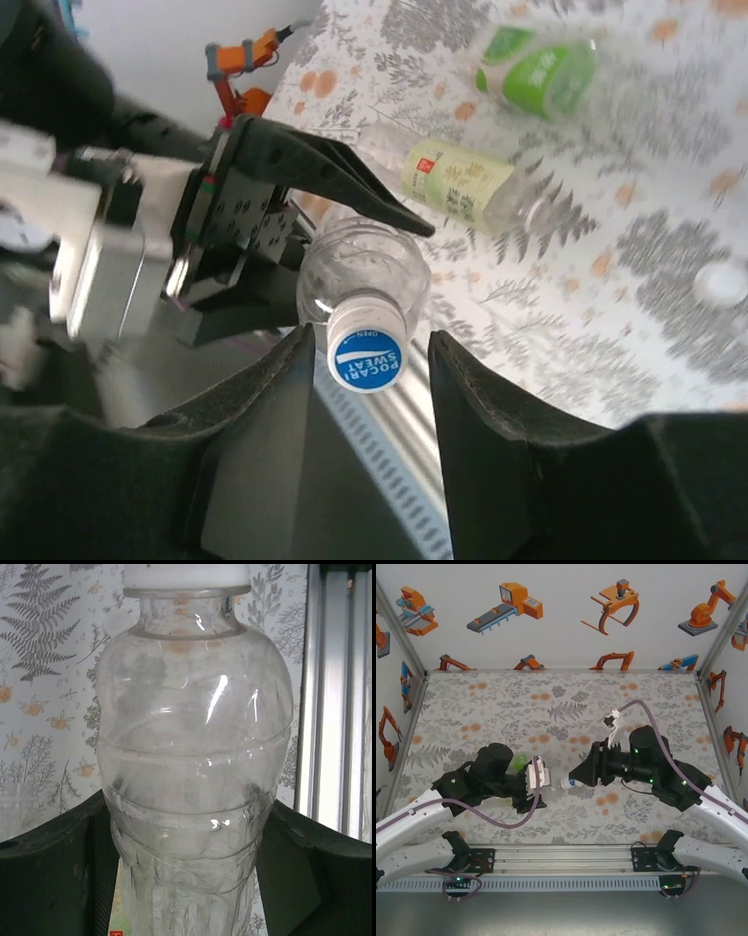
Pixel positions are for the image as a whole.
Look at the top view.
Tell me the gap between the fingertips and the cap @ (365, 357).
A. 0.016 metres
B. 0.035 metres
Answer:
A
